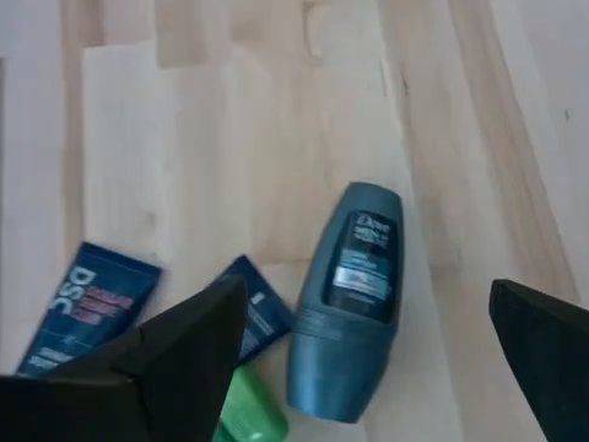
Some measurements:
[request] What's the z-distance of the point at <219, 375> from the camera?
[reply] 0.088 m.
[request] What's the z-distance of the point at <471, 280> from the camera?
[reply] 0.199 m.
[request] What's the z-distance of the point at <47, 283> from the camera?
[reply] 0.215 m.
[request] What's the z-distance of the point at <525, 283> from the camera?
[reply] 0.197 m.
